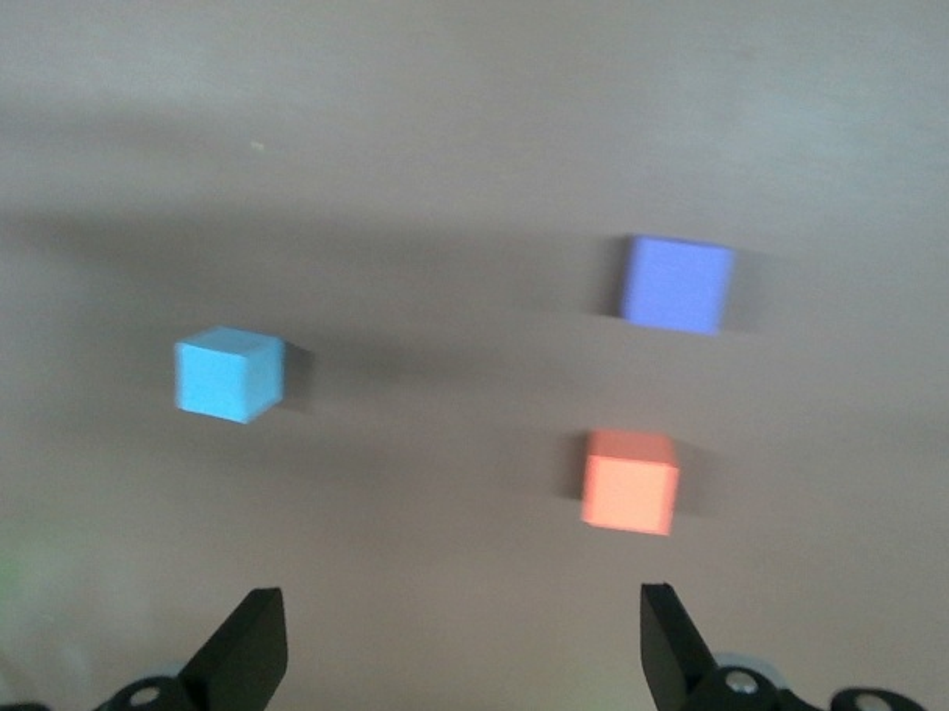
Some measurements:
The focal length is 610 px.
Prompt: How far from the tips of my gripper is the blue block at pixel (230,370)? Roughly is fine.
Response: The blue block at pixel (230,370) is 0.39 m away.

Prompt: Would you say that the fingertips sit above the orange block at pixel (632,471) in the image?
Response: No.

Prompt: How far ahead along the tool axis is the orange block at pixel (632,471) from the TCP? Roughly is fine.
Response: Something like 0.30 m.

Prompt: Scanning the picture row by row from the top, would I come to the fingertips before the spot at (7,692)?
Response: Yes.

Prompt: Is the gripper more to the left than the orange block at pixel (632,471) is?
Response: yes

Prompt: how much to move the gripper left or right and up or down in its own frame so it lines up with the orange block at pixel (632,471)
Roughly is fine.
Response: In the tool frame, pointing the fingers straight at the orange block at pixel (632,471) calls for a shift of 0.11 m right and 0.05 m down.

